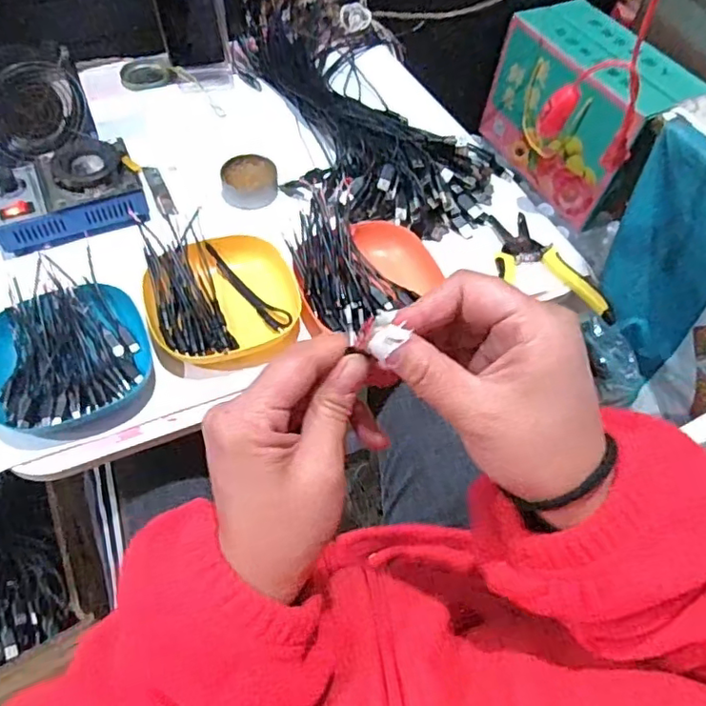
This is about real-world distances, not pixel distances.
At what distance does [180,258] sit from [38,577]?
46.3 cm

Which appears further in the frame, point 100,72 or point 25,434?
point 100,72

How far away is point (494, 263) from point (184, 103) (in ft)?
1.478

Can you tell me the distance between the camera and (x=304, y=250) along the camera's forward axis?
0.559 meters

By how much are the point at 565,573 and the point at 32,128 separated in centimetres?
66.8

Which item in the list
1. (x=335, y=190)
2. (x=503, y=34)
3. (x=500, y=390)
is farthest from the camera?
(x=503, y=34)

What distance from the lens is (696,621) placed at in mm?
253

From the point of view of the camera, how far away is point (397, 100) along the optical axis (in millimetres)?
757

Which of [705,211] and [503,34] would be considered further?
[503,34]

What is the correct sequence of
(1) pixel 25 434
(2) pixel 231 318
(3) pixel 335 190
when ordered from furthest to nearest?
(3) pixel 335 190
(2) pixel 231 318
(1) pixel 25 434

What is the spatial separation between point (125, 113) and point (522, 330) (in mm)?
651

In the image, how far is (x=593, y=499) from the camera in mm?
257

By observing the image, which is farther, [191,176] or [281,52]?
[281,52]

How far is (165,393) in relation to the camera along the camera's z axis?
0.497 m

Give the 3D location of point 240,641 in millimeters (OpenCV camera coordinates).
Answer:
(-47, 120, 238)

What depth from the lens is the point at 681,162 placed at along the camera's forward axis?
28.66 inches

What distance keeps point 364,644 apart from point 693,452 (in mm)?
196

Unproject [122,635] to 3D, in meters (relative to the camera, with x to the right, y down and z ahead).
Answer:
(-0.107, 0.131, 0.262)

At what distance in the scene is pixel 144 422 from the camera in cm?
48.4

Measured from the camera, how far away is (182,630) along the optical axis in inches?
9.74

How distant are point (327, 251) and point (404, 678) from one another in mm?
386

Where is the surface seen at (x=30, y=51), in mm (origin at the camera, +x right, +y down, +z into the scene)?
(-338, -316, 584)

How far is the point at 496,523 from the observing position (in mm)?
291
